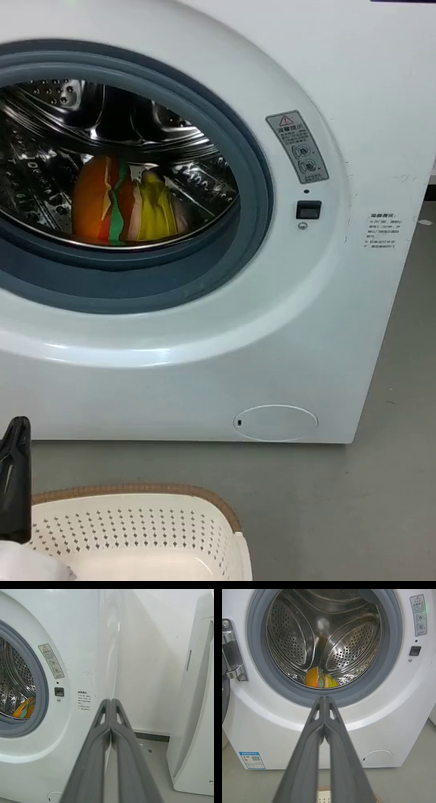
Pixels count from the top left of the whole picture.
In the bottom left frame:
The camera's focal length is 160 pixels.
measured depth of pixel x=42, y=609 (cm) = 30.6
distance camera to pixel x=168, y=669 (cm) = 82.1
measured distance pixel x=168, y=669 to the plush toy at x=25, y=708 (cm) = 69.7
the plush toy at x=25, y=708 distance to camera (cm) = 61.5
pixel x=122, y=654 or pixel x=80, y=676 farther away = pixel x=122, y=654
pixel x=139, y=608 z distance from camera (cm) = 74.6
straight-line distance pixel x=42, y=609 to pixel x=150, y=735 (cm) = 88.6
